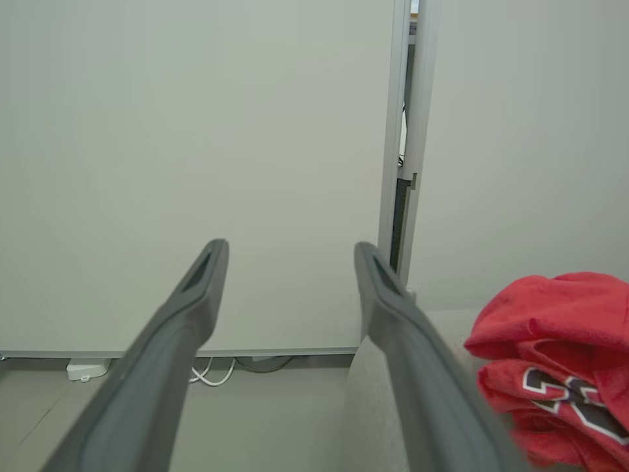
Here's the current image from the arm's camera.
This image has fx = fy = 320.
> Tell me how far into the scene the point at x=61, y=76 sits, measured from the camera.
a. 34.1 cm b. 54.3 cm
b
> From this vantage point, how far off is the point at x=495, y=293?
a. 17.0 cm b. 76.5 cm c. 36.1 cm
b
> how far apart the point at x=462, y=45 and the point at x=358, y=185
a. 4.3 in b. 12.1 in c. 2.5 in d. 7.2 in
b
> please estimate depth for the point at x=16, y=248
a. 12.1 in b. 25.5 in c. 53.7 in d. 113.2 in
b
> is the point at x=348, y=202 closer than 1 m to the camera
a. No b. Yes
b
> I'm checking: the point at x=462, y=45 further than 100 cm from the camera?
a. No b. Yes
a
